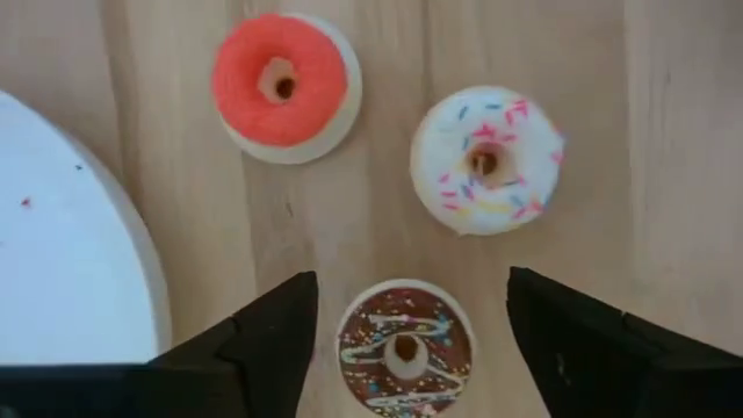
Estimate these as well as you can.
If the tiny brown donut seen at x=406, y=340 and the tiny red-orange donut seen at x=272, y=36 were accidentally swapped, on which side of the tiny brown donut seen at x=406, y=340 would the tiny red-orange donut seen at x=272, y=36 then be, left or right?
right
In a horizontally flipped copy of this photo, which side of the tiny red-orange donut seen at x=272, y=36 would the tiny brown donut seen at x=406, y=340 be on: left or right?
left
